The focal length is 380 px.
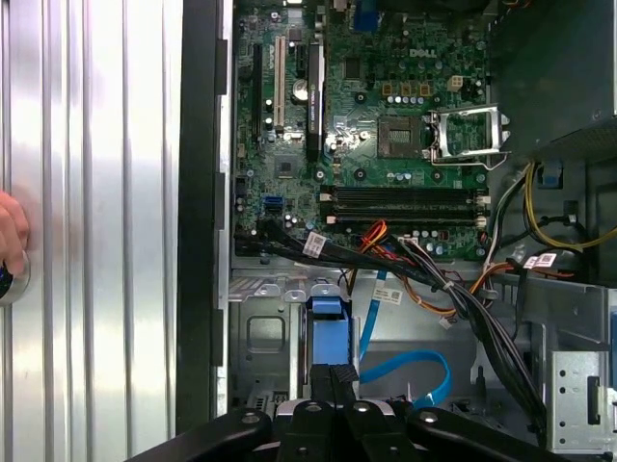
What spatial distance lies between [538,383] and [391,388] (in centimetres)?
13.4

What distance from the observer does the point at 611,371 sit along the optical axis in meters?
0.23

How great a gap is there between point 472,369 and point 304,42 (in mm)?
338

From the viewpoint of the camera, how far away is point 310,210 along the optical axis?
0.37 meters

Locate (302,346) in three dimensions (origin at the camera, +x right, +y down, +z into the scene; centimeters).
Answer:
(-0.2, 6.7, 23.0)

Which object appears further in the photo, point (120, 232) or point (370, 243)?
point (120, 232)

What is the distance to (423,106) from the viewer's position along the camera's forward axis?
0.37 meters

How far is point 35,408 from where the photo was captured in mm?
375

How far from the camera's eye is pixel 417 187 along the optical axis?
14.58 inches

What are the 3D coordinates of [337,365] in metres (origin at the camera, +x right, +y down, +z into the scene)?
(0.019, 0.077, 0.225)

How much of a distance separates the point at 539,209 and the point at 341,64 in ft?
0.81

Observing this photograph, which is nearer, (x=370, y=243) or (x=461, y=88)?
(x=370, y=243)

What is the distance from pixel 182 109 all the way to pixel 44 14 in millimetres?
306

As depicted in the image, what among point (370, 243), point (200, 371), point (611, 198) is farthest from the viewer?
point (611, 198)

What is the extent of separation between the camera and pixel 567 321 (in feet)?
0.85

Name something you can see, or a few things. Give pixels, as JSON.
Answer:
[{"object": "loose blue data wire", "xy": [381, 369]}]

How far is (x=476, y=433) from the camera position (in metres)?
0.10

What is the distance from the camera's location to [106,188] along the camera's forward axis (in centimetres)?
38.0
